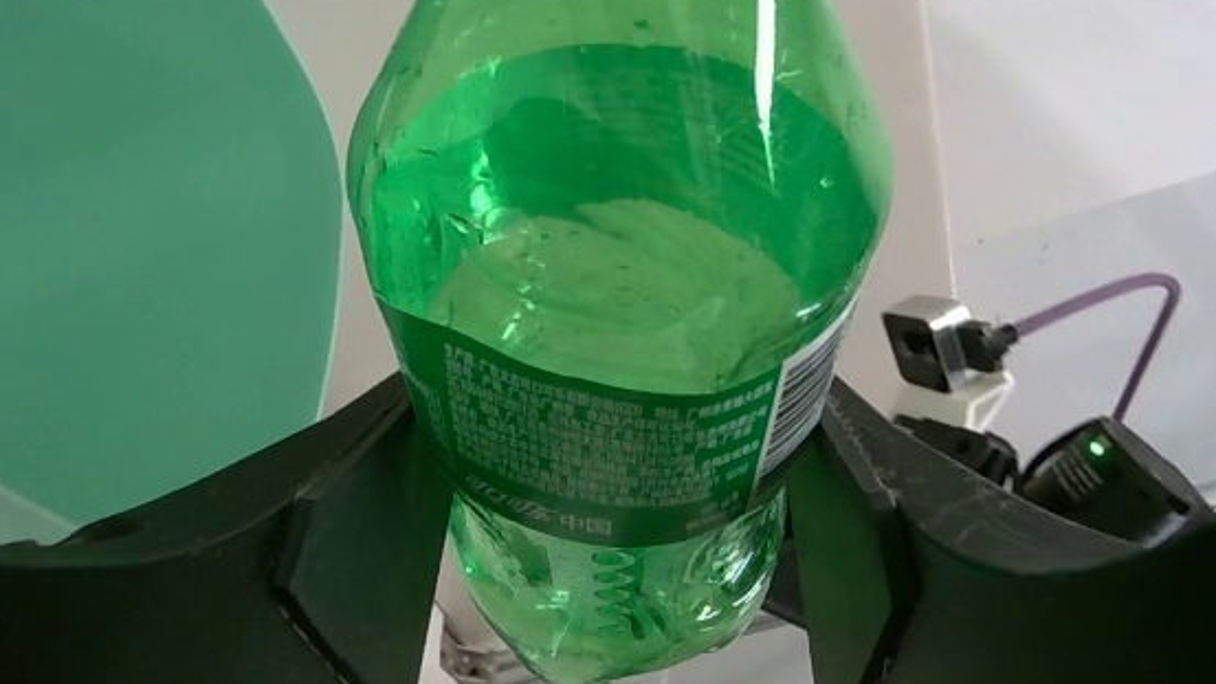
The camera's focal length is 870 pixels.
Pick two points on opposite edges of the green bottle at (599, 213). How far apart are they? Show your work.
True size ≈ 5.4 cm
Endpoints: (355, 213), (885, 213)
Size in the image = 885 − 355 = 530 px
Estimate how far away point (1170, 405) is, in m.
0.935
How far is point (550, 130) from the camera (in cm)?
7.7
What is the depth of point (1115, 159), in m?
0.796
